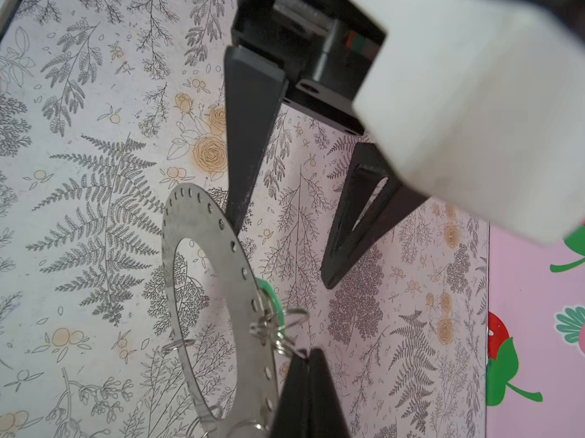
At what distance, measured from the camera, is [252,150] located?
4.02 inches

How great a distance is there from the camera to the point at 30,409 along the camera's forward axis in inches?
9.12

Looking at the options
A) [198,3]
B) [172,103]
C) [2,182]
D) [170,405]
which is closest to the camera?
[2,182]

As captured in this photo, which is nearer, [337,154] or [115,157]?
[115,157]

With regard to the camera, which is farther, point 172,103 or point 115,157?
point 172,103

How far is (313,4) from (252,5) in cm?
2.0

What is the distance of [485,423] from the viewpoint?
0.497 m

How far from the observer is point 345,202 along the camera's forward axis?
0.508 feet

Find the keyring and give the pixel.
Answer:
(190, 212)

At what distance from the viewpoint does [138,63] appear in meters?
0.286

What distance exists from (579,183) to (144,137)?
31.5 cm

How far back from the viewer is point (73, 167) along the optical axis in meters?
0.256

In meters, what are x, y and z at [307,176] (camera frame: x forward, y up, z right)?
(0.361, 0.052, 0.020)

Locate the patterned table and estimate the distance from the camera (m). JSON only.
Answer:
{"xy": [40, 266], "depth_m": 0.241}

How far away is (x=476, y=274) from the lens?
0.499 metres

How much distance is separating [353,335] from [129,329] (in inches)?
9.90

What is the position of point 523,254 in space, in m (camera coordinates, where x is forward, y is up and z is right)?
(0.502, -0.060, 0.428)

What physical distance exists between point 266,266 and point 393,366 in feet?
0.755

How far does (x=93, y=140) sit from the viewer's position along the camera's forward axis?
0.264 meters
